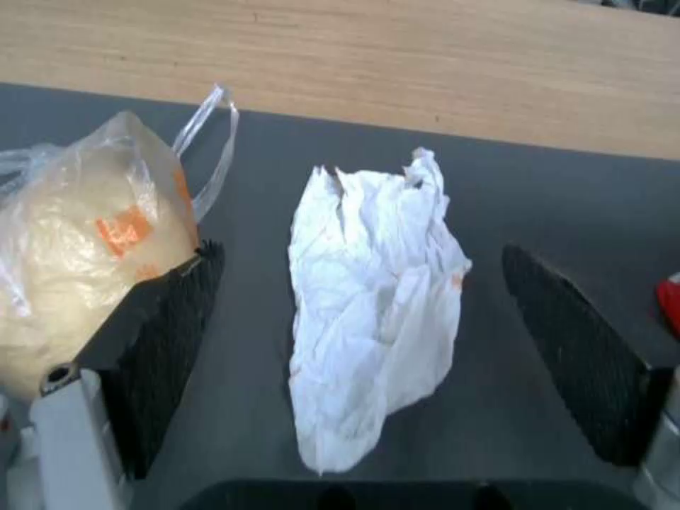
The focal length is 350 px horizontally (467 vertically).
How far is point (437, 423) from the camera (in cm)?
15.3
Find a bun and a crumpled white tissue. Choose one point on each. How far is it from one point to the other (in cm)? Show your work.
Bun: at (78, 240), depth ≈ 11.3 cm
Crumpled white tissue: at (369, 304), depth ≈ 15.2 cm
Difference in the image plane ≈ 10.1 cm
Depth difference = 15.2 − 11.3 = 3.9 cm
Distance = √(difference in the image plane² + depth difference²) = √(10.1² + 3.9²) = 10.8 cm
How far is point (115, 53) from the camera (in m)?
0.262
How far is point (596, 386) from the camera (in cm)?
8.3
